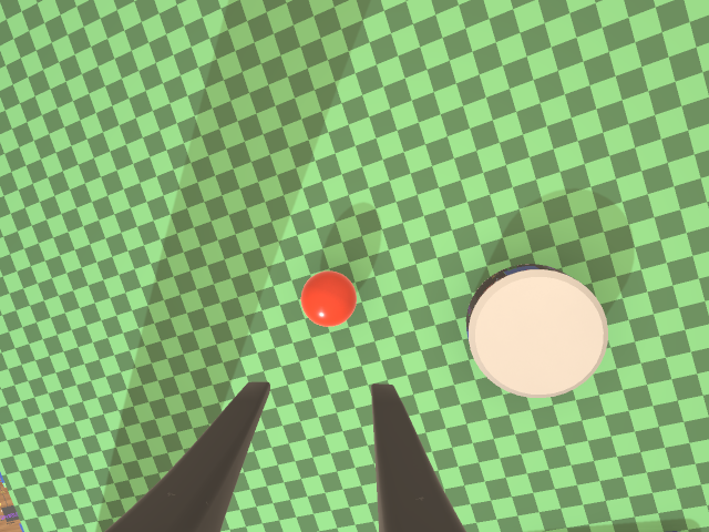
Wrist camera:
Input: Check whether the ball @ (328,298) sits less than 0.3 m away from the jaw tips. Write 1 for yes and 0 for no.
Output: 1
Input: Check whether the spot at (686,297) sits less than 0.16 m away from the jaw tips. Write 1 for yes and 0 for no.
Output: 0
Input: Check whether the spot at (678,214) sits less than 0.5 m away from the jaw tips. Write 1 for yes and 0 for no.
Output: 1
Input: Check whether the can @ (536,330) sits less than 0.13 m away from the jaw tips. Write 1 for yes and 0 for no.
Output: 0
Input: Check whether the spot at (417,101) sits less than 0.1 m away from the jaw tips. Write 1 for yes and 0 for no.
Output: 0
